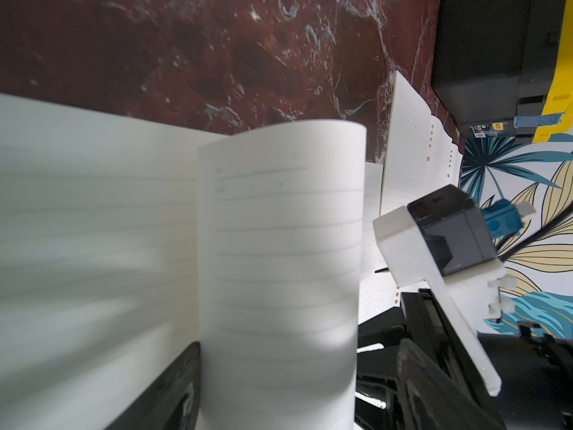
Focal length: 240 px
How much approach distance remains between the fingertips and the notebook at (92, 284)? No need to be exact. 5 mm or so.
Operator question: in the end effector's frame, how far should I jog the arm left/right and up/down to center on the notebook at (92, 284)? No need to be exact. Go 76 mm to the left and 27 mm up.
